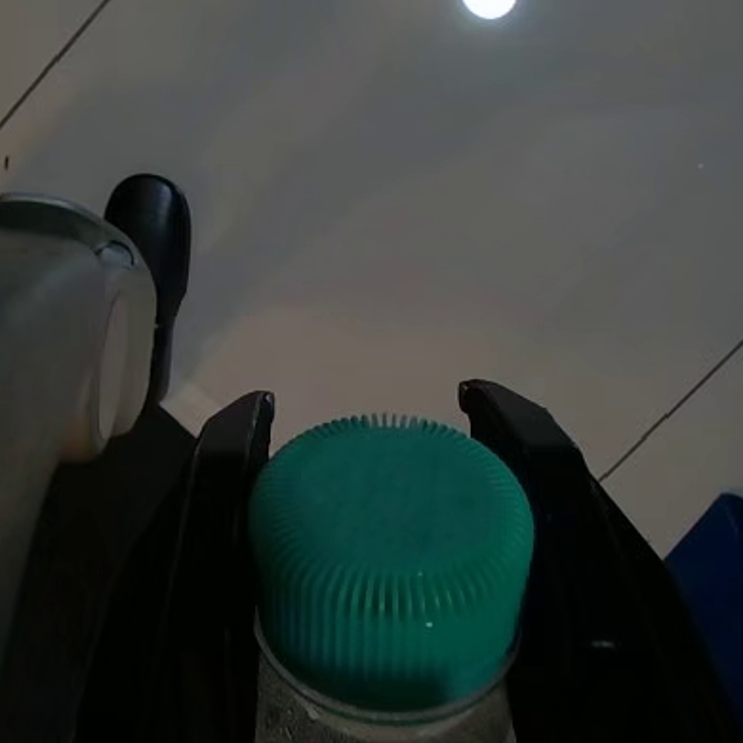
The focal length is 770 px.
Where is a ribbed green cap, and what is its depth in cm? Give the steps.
Position in the image: (391, 561)
Edges: (256, 564), (530, 564)
Apparent size = 530 - 256 = 274 px
Real size ≈ 2.5 cm
Distance from the camera = focal length * real size / apparent size = 770 * 2.5 / 274 = 7.0 cm
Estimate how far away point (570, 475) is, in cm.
8.3
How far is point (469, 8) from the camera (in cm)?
58.5
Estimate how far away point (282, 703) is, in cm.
7.1
